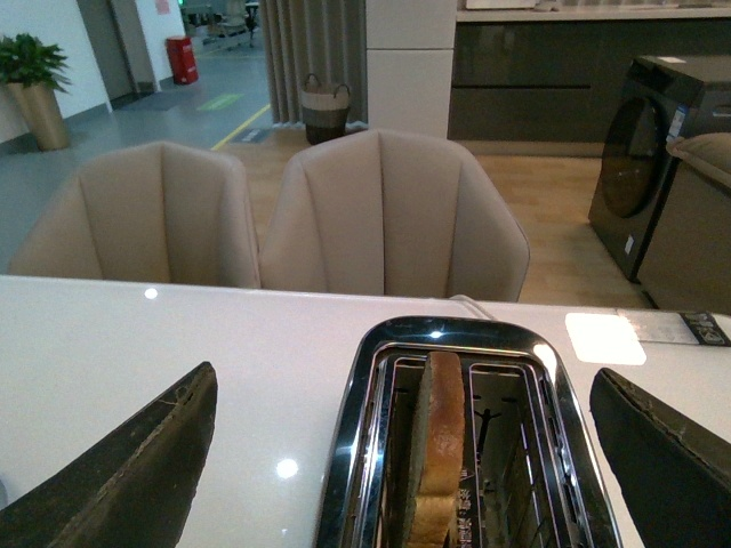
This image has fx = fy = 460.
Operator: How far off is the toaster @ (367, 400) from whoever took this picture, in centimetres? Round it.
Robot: I'd say 30 centimetres.
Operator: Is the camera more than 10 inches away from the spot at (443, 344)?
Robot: yes
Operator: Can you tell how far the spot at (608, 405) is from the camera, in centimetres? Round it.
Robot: 9 centimetres or so.
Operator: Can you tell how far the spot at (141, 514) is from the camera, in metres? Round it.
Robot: That's 0.07 metres.
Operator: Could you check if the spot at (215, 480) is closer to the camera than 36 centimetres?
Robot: no
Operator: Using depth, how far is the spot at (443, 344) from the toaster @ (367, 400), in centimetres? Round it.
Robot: I get 8 centimetres.
